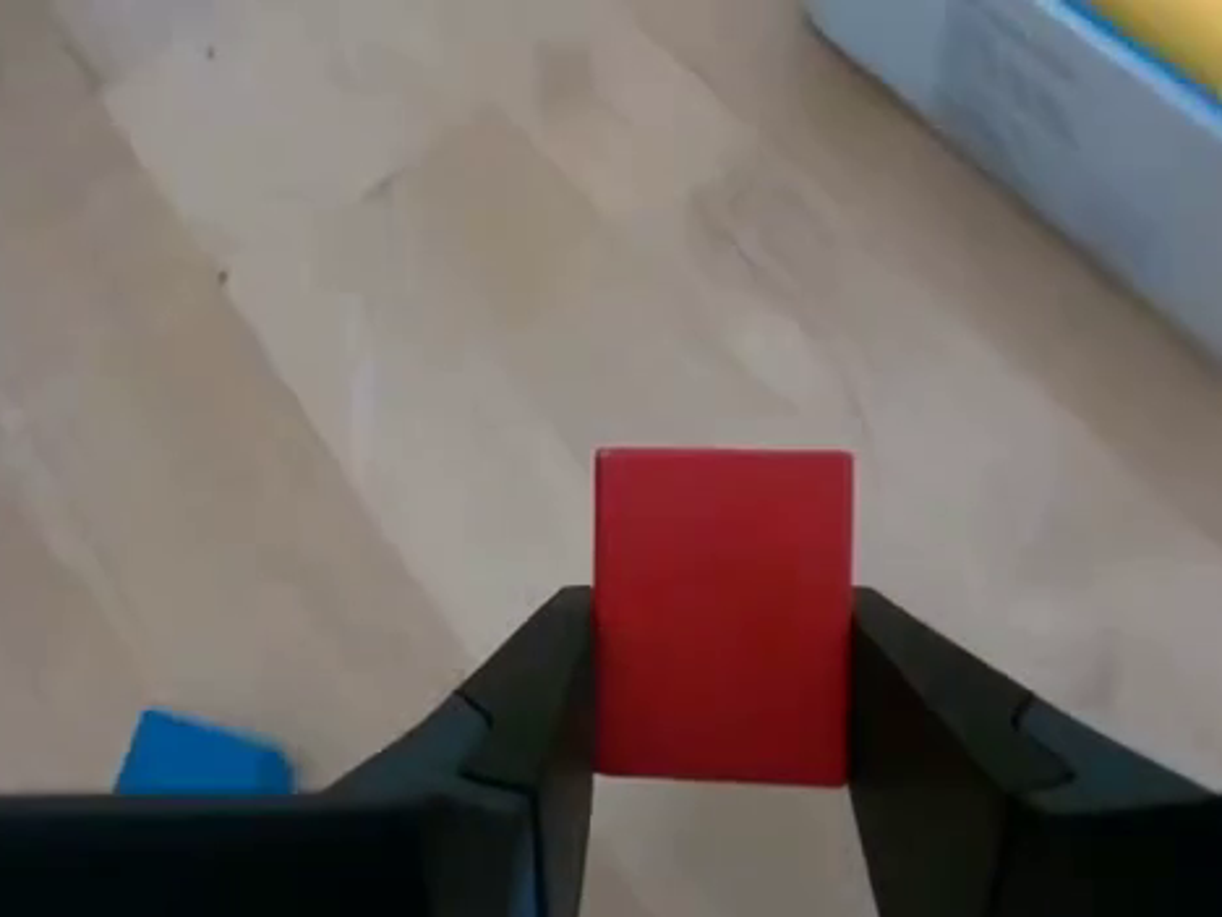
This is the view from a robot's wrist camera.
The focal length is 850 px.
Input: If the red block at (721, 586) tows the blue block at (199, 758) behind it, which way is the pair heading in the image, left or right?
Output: right
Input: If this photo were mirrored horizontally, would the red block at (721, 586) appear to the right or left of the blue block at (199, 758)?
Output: left
